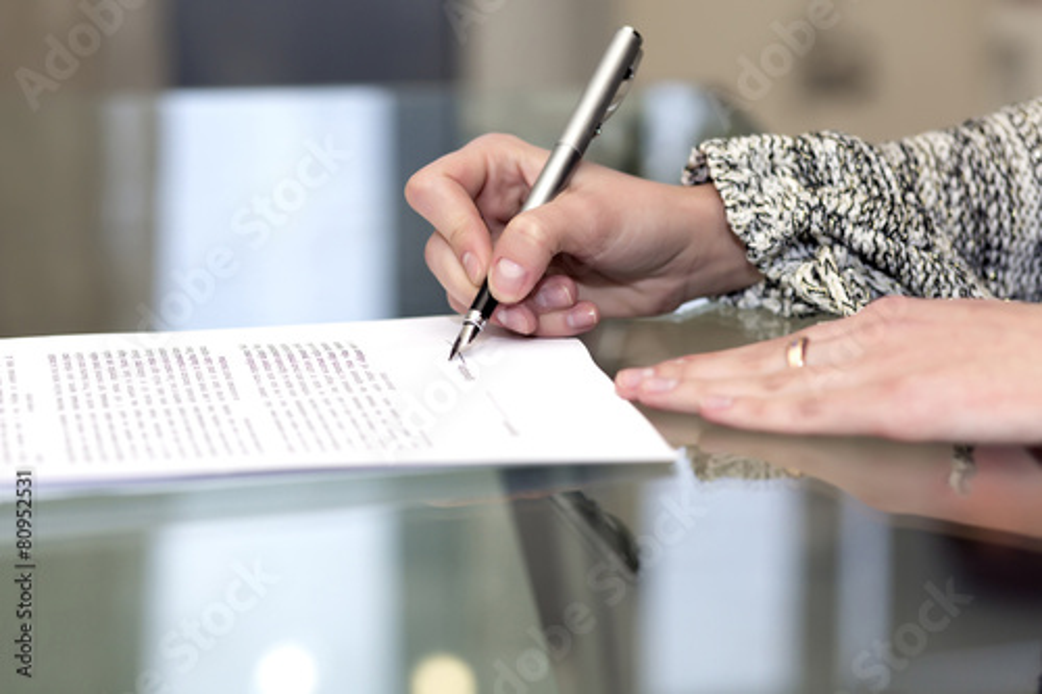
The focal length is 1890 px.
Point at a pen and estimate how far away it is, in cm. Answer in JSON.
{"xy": [569, 153], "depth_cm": 64.1}
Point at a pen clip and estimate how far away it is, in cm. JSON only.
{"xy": [622, 90], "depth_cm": 66.5}
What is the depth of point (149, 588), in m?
0.457
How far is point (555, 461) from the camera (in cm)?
50.7
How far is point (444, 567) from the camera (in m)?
0.462
